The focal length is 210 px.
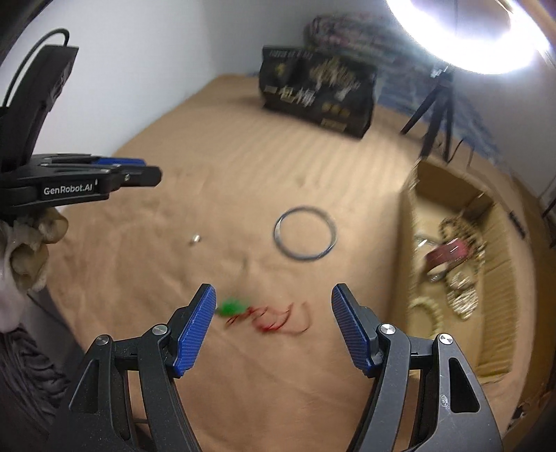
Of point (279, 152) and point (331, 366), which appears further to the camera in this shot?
point (279, 152)

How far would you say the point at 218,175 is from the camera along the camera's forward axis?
1.000 ft

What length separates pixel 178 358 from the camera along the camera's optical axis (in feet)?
0.205

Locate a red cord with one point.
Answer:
(278,318)

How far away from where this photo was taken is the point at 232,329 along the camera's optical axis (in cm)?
19.2

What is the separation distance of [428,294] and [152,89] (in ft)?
2.217

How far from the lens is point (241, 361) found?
0.174 m

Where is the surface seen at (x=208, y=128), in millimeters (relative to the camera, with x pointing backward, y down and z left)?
(-385, -208, 133)

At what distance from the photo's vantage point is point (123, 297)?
8.30 inches

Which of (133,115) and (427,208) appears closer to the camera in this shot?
(427,208)

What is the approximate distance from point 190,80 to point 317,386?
0.713 m

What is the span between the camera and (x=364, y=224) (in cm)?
24.7

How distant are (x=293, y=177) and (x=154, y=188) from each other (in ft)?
0.724

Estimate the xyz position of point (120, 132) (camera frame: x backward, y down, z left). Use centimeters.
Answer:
(-37.5, -23.6, 36.9)

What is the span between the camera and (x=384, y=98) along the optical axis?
1.638 ft

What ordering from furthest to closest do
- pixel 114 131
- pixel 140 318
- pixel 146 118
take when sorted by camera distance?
pixel 146 118, pixel 114 131, pixel 140 318

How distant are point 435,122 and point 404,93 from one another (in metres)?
0.507

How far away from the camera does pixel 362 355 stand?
0.067m
